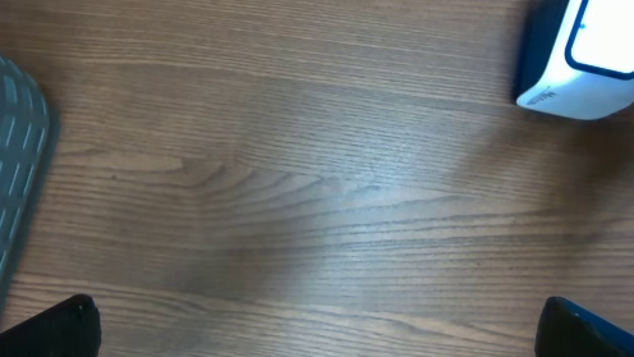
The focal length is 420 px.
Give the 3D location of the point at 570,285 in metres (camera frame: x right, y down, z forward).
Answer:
(0.249, 0.105, 0.407)

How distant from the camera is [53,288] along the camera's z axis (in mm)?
383

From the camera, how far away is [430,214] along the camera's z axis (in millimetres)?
403

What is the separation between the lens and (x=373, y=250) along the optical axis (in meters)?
0.40

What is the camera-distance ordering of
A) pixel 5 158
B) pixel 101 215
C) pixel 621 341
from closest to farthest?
pixel 621 341, pixel 5 158, pixel 101 215

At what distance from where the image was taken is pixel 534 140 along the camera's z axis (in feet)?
1.35

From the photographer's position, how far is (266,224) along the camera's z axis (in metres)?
0.40

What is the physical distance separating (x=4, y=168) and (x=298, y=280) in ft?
0.84

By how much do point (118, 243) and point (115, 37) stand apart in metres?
0.20

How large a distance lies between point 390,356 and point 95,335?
13.78 inches

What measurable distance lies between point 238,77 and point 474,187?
25.4cm

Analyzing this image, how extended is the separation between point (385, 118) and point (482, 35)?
5.16 inches

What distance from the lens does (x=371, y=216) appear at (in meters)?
0.40

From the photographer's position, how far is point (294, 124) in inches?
15.78

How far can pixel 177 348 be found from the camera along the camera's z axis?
0.39m

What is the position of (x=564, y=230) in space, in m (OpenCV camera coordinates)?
(0.244, 0.052, 0.409)

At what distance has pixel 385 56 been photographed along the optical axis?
0.41m

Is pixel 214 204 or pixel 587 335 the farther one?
pixel 214 204

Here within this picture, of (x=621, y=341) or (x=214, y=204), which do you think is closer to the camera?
(x=621, y=341)

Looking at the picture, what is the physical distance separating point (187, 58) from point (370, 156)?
0.20 m

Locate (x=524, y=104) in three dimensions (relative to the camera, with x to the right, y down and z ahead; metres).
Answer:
(0.201, -0.072, 0.401)

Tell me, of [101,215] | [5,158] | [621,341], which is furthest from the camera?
[101,215]
